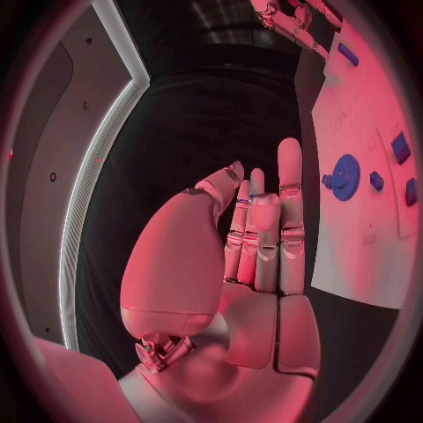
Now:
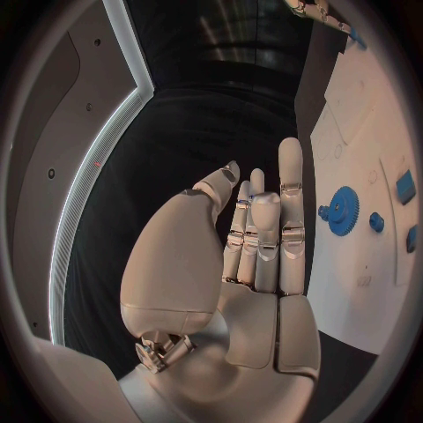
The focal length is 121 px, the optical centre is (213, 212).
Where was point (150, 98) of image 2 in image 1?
[146, 88]
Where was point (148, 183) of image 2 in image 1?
[151, 172]
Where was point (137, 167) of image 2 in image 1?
[139, 158]
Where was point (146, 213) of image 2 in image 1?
[151, 201]
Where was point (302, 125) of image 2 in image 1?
[303, 102]
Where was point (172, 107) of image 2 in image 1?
[170, 95]
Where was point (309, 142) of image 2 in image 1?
[311, 117]
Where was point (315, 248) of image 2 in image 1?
[320, 217]
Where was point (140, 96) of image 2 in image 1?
[136, 87]
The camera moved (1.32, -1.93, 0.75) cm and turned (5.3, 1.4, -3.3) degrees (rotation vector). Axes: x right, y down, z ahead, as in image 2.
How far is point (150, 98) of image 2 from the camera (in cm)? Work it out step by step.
Match in image 1: (146, 88)
Lens distortion: too large to triangulate
Depth ≈ 117.9 cm
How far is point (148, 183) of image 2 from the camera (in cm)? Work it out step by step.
Match in image 1: (151, 172)
Lens distortion: too large to triangulate
Depth ≈ 77.8 cm
